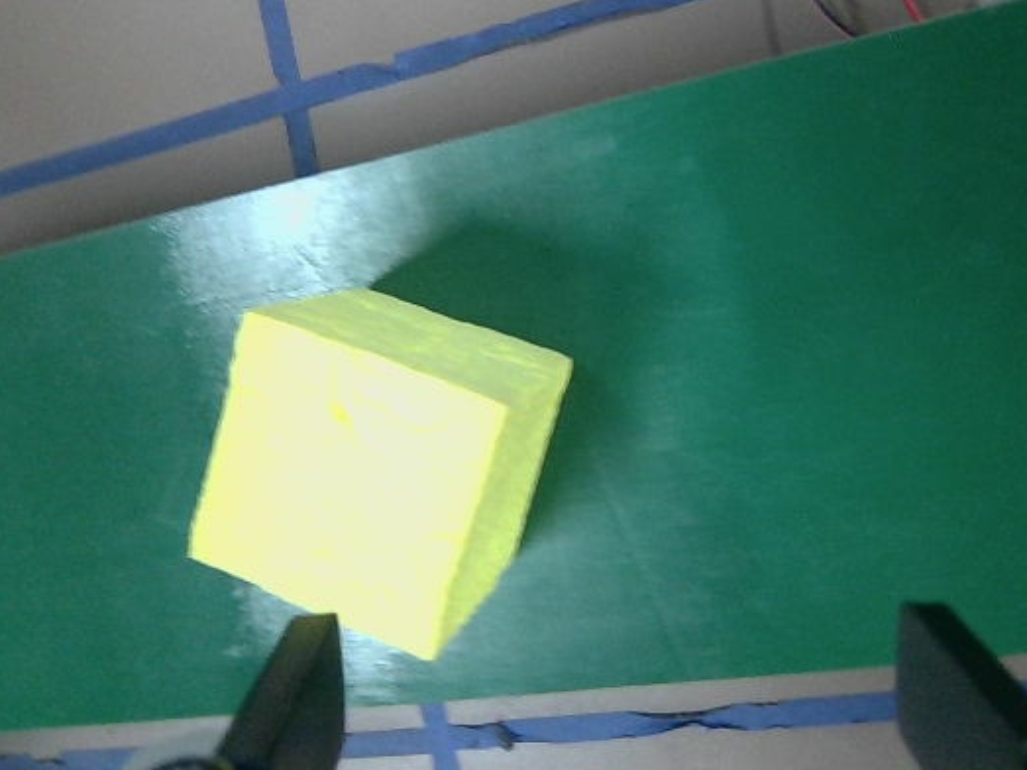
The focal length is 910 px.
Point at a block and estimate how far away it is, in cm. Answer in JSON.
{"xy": [379, 478], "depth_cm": 19.2}
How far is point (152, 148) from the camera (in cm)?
34.3
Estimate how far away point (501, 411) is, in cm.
18.4
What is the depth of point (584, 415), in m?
0.238
